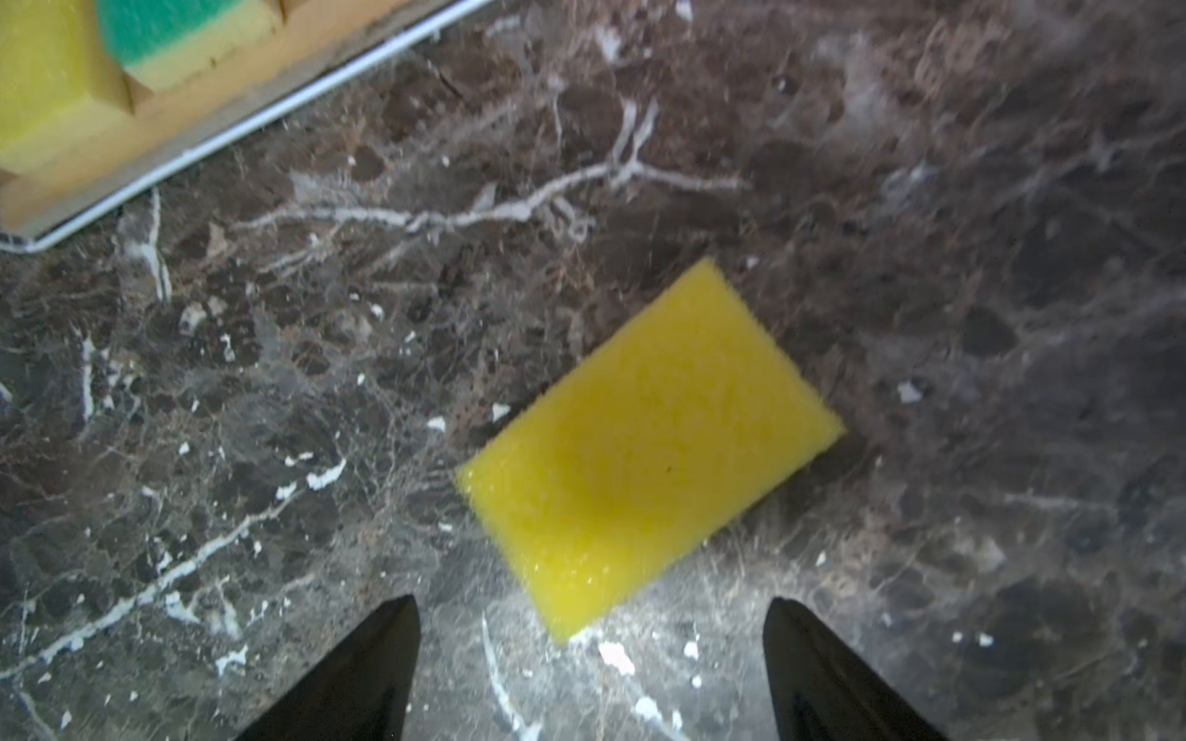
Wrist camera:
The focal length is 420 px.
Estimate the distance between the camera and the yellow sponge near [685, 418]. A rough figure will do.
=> Its depth is about 14 cm.
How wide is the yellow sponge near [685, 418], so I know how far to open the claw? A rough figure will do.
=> About 7 cm.
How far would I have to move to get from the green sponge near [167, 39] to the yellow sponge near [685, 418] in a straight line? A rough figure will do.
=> My estimate is 25 cm.
